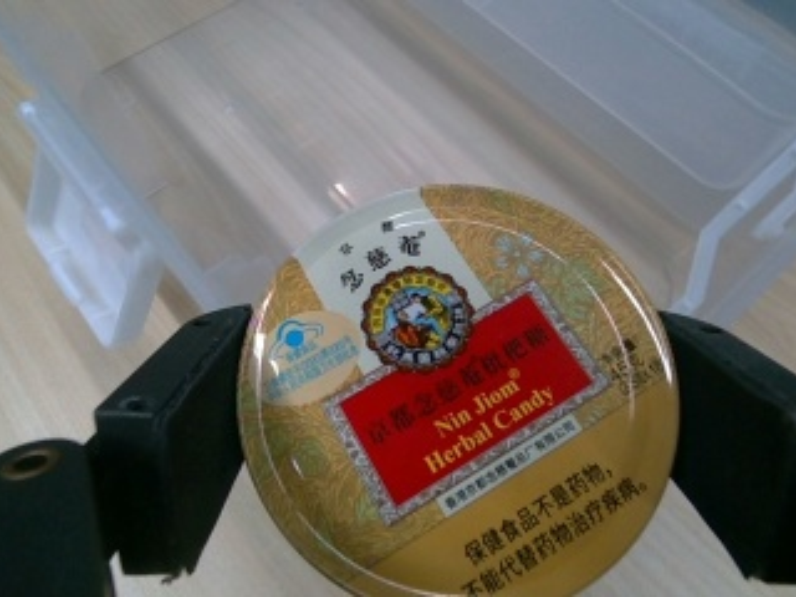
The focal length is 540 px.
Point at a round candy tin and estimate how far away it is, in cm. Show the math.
Location: (461, 399)
Edge pixels: (242, 390), (675, 390)
Size in pixels = 675 - 242 = 433 px
Physical size ≈ 5.8 cm
Distance = focal length * physical size / size in pixels = 540 * 5.8 / 433 = 7.2 cm
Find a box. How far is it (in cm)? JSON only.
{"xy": [230, 118], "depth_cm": 29.8}
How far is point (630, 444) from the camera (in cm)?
6.9
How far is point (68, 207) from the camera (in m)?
0.196
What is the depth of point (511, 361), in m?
0.073
